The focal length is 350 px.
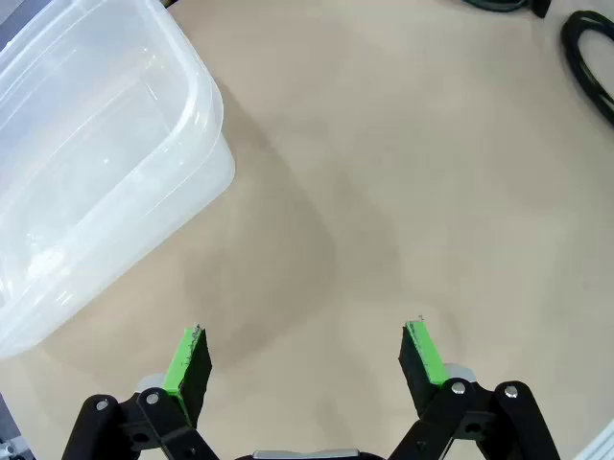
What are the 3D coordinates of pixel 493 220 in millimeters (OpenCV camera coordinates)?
(140, -11, 234)

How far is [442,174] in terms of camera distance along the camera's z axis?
0.243m

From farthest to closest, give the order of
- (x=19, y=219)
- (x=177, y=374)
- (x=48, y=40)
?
(x=19, y=219) → (x=48, y=40) → (x=177, y=374)

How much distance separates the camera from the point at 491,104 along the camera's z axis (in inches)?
9.61

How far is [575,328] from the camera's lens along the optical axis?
216 mm

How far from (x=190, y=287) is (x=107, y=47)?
0.228 meters

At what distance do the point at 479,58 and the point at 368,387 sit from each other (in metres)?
0.285

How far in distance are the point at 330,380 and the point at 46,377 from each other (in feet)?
0.932

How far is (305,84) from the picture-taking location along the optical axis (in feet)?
0.863

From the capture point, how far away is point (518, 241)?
0.230 metres

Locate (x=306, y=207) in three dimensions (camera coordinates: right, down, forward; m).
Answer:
(0.000, -0.021, 0.251)

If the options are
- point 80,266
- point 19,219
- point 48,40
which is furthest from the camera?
point 19,219

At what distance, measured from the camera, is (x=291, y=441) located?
9.10 inches

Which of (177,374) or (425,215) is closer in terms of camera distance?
(177,374)

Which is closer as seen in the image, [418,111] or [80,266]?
[80,266]

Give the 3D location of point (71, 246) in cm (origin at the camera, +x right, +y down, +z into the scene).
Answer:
(-11.8, 0.6, 14.7)

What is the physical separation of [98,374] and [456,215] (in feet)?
1.071

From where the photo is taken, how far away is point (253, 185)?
258 mm

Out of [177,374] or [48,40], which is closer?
[177,374]

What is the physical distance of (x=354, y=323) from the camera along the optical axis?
0.238 meters

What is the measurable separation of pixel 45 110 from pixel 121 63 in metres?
0.091

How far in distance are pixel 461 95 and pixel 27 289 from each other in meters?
0.332

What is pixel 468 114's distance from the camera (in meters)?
0.246
